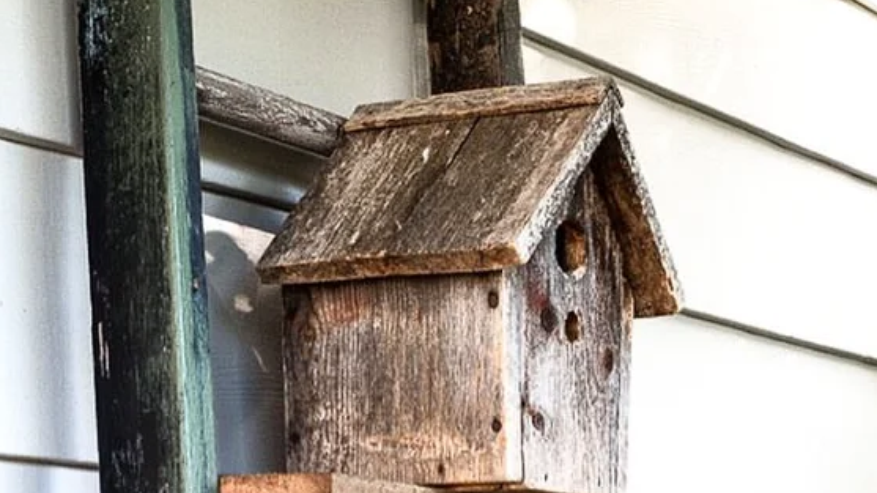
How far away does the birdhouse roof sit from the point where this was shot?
Relative to the camera, the birdhouse roof sits at a depth of 1.89 meters.
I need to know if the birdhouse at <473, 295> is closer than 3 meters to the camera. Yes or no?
Yes
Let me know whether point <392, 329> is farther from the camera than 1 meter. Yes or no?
Yes
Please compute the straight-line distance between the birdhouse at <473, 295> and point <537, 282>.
The estimated distance from point <537, 282> to the birdhouse at <473, 295> is 0.06 meters.
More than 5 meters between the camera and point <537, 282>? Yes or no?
No
